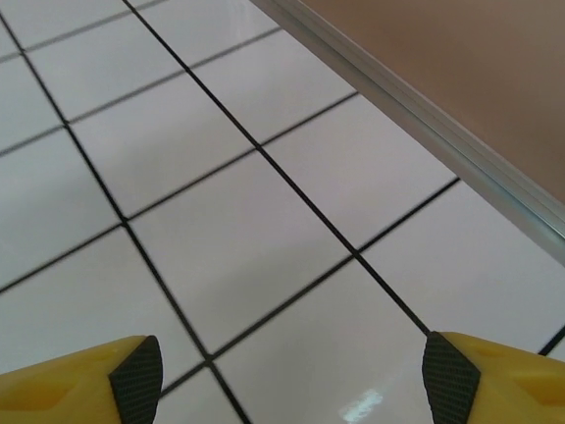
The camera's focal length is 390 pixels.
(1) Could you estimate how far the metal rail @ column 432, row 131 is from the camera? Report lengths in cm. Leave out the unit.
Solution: 27.9
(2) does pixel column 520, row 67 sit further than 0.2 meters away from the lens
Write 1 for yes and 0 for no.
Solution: 1
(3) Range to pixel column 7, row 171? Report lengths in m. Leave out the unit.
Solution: 0.258
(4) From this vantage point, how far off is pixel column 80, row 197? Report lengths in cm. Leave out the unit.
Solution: 24.8
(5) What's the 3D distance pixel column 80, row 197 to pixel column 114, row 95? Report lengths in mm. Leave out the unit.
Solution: 94
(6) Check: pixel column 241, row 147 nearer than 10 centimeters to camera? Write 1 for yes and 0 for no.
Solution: 0
